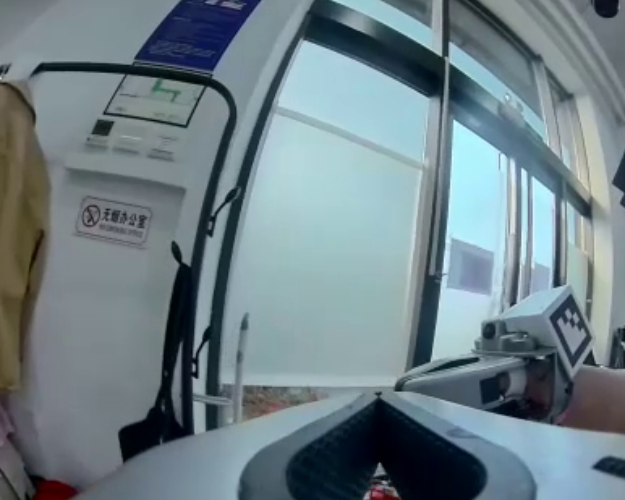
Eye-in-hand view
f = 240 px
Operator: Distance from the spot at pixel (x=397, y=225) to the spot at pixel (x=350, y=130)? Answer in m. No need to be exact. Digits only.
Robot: 0.6
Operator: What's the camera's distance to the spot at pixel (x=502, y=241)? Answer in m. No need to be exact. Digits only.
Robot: 1.4
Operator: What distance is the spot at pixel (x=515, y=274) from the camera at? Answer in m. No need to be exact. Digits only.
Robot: 1.4
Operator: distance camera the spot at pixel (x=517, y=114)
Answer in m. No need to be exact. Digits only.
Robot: 1.5
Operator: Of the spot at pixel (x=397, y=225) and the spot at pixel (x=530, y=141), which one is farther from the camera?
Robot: spot at pixel (x=530, y=141)
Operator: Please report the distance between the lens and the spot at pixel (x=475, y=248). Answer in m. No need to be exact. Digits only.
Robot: 1.3
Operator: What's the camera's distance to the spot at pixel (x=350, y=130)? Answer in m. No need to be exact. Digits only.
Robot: 1.3
